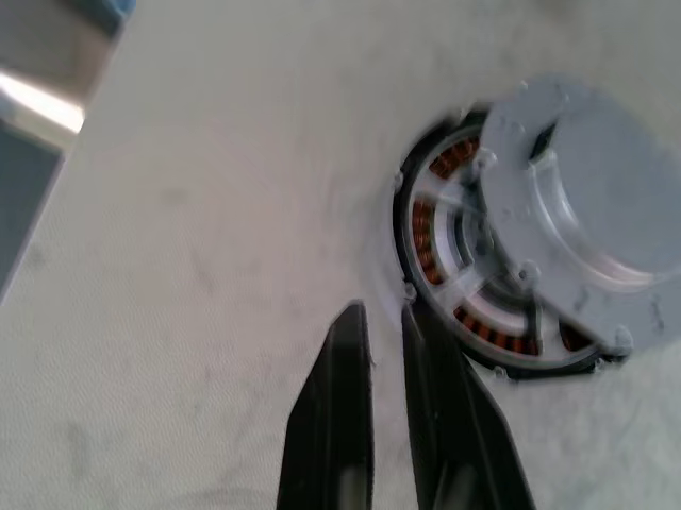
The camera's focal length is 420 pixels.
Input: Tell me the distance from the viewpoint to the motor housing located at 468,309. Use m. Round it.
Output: Depth: 0.12 m.
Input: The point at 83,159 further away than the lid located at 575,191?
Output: yes
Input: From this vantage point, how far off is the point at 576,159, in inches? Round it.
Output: That's 5 in.
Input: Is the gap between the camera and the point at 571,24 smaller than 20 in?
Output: yes
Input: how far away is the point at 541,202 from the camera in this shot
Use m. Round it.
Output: 0.12 m.
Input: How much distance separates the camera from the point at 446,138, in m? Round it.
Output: Approximately 0.13 m.
